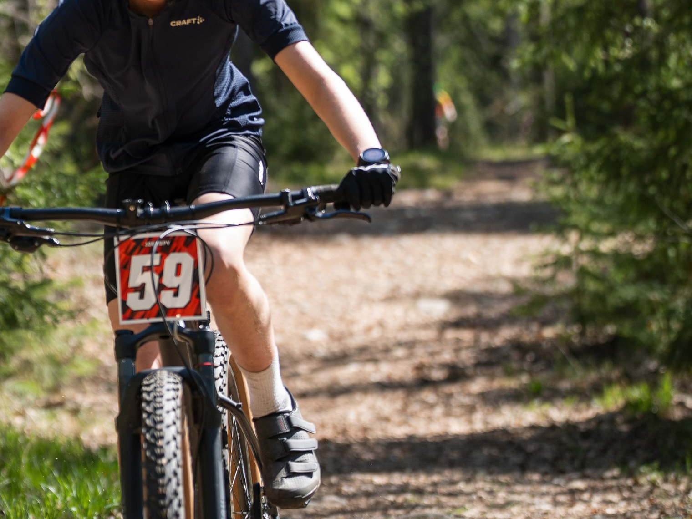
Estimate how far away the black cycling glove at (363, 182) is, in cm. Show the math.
Edge pixels: (380, 147), (357, 210)
True span ≈ 10.8 cm
Apparent span = sqrt((380 - 357)^2 + (210 - 147)^2) = 67 px
Focal length ≈ 4120 px
Depth = focal length * true span / apparent span = 4120 * 10.8 / 67 = 664.1 cm
